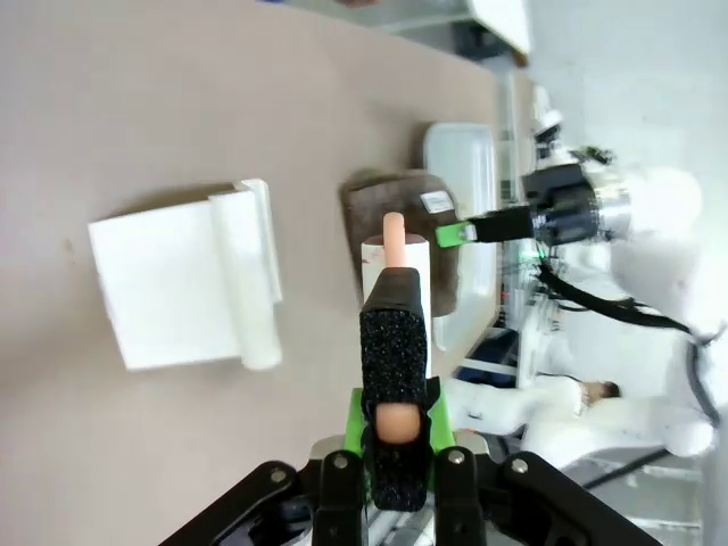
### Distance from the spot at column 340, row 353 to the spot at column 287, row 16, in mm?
Approximately 360 mm.

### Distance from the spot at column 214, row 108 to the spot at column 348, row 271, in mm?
Approximately 234 mm.

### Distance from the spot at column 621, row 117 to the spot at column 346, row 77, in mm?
Approximately 3202 mm.

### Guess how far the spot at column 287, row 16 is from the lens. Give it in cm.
The spot at column 287, row 16 sits about 32.9 cm away.

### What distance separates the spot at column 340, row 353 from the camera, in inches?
Roughly 18.3 in from the viewpoint.

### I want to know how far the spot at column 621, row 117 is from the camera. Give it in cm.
I'd estimate 264.1 cm.

